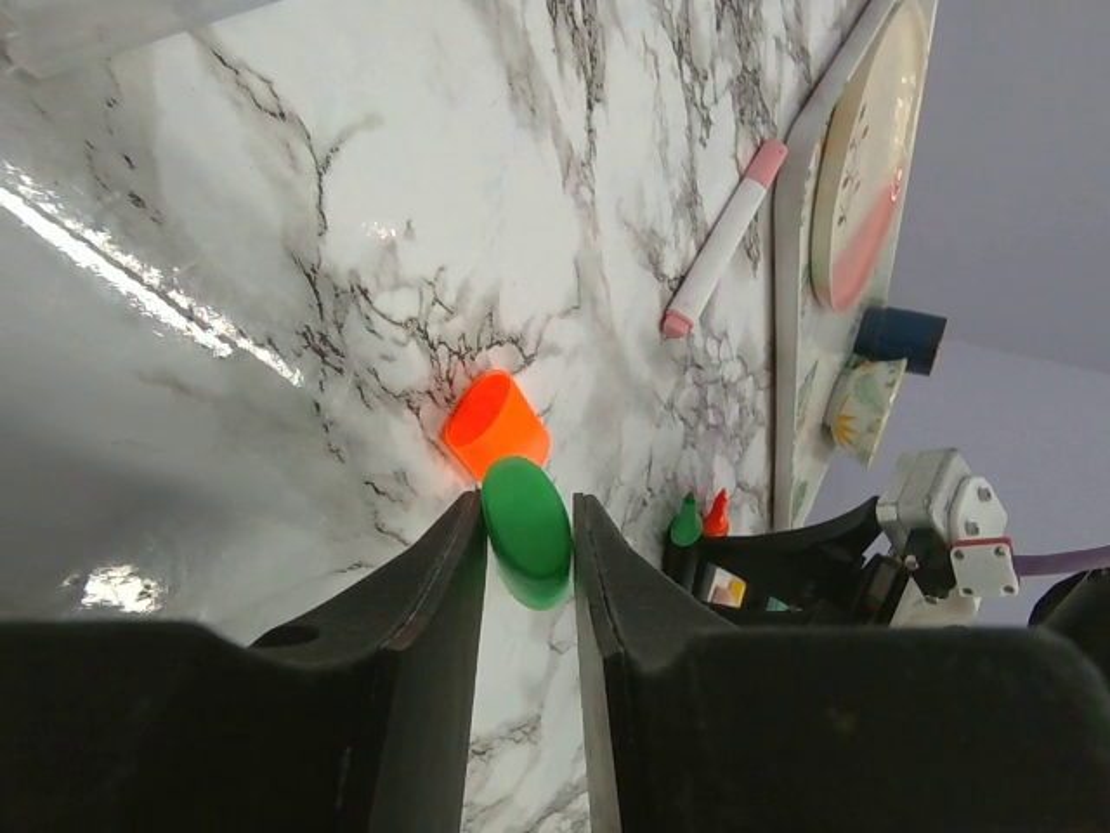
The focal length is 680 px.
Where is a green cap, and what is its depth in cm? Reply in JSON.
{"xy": [522, 504], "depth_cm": 13.9}
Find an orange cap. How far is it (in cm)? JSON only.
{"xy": [491, 426], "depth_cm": 18.5}
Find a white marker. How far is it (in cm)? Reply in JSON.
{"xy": [741, 207], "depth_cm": 31.1}
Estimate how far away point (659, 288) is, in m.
0.278
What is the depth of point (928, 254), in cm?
81.7
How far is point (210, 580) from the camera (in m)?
0.136
